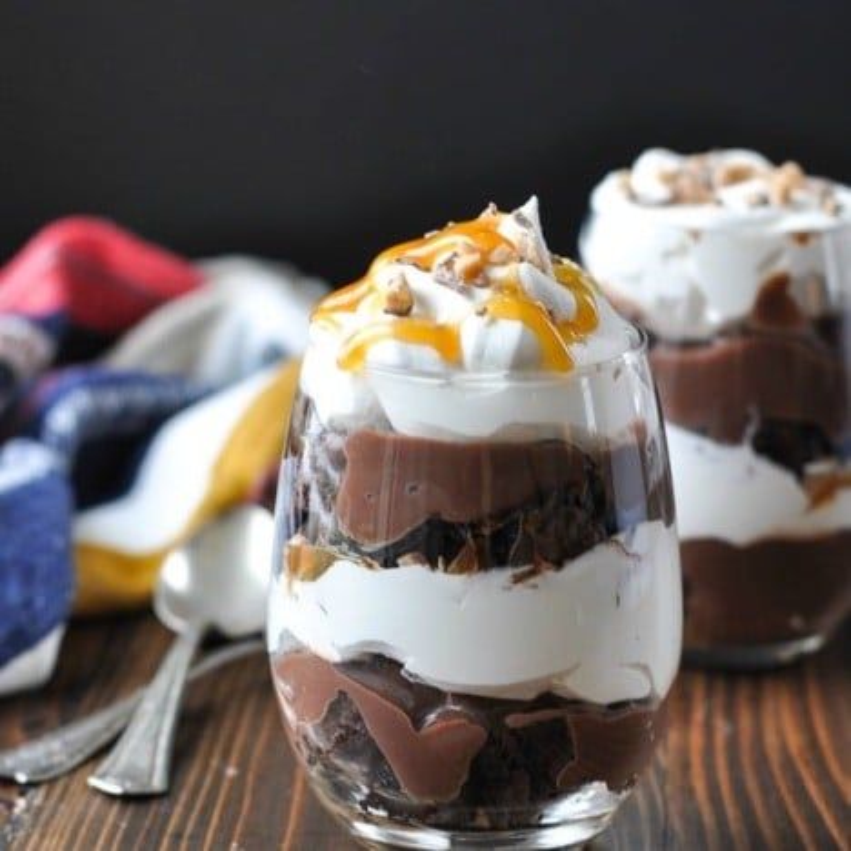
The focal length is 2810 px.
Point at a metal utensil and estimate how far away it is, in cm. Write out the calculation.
Position in the image: (191, 611)
Endpoints: (119, 793), (253, 506)
Apparent size = √((253 − 119)² + (793 − 506)²) = 317 px
Physical size ≈ 8.8 cm
Distance from the camera = focal length × physical size / apparent size = 2810 × 8.8 / 317 = 78.0 cm
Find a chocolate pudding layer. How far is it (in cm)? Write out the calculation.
Position in the image: (455, 742)
Endpoints: (284, 717), (644, 764)
Apparent size = √((644 − 284)² + (764 − 717)²) = 363 px
Physical size ≈ 8.0 cm
Distance from the camera = focal length × physical size / apparent size = 2810 × 8.0 / 363 = 61.9 cm
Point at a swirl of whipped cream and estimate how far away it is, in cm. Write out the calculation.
Position in the image: (459, 330)
Endpoints: (302, 377), (600, 293)
Apparent size = √((600 − 302)² + (377 − 293)²) = 310 px
Physical size ≈ 6.7 cm
Distance from the camera = focal length × physical size / apparent size = 2810 × 6.7 / 310 = 60.7 cm
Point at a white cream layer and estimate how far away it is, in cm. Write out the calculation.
Position in the image: (506, 620)
Endpoints: (270, 624), (680, 620)
Apparent size = √((680 − 270)² + (624 − 620)²) = 410 px
Physical size ≈ 8.9 cm
Distance from the camera = focal length × physical size / apparent size = 2810 × 8.9 / 410 = 61.0 cm
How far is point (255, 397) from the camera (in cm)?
84.8
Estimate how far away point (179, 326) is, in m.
0.945
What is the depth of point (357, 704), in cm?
61.9
